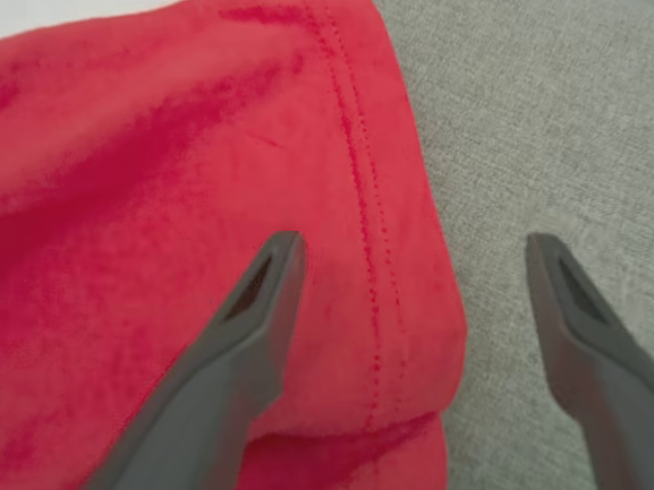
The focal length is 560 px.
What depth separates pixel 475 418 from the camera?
0.425 feet

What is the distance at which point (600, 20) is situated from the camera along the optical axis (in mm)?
182

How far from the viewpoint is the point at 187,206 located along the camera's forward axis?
0.144 m

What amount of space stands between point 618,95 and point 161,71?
0.456 ft

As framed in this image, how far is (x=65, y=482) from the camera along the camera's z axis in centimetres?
11.8

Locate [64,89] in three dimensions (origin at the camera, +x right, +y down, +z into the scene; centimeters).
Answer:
(-7.1, -4.2, 15.5)

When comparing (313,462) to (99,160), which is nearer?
(313,462)

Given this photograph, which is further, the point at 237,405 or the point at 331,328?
the point at 331,328

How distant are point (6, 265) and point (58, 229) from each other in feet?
0.044

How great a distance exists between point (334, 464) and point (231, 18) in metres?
0.125

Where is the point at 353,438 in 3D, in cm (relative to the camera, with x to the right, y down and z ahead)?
(0.6, 4.2, 12.4)

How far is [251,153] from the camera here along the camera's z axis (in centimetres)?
14.9

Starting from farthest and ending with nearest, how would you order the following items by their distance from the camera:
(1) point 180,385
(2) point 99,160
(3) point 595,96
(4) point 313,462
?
(3) point 595,96 → (2) point 99,160 → (4) point 313,462 → (1) point 180,385

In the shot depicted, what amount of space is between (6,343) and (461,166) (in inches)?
4.72

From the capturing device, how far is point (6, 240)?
0.137 m

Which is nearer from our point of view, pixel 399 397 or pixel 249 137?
pixel 399 397

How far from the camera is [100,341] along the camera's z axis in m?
0.133

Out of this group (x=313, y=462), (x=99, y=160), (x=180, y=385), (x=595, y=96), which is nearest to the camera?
(x=180, y=385)

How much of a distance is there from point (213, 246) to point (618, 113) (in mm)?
128

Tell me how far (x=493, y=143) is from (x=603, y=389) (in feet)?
0.329

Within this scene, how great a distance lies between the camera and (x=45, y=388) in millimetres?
130

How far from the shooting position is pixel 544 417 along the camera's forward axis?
12.9 cm

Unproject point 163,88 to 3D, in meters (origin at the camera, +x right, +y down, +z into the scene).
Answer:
(-0.043, -0.042, 0.151)
